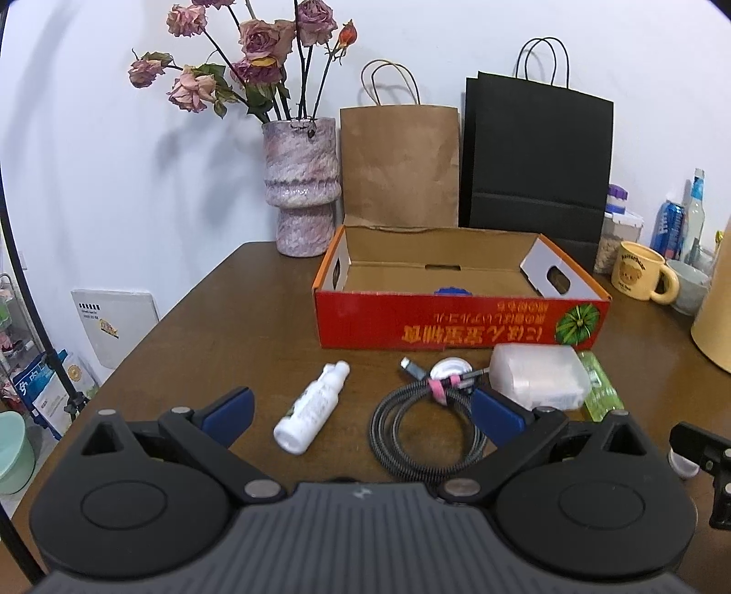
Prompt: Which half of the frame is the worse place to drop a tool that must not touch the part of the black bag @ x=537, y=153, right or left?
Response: right

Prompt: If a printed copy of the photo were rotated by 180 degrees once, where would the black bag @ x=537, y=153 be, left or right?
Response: left

